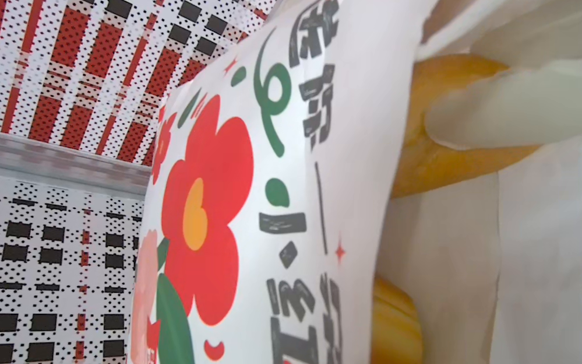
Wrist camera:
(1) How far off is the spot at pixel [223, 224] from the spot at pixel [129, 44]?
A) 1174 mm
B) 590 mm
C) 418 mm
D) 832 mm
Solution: C)
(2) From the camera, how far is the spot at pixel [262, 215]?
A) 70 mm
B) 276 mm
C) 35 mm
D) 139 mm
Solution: D)
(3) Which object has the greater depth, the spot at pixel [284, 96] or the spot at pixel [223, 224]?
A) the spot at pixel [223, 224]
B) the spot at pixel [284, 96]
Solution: A)
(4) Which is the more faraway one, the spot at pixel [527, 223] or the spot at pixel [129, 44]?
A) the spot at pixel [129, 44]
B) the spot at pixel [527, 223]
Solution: A)
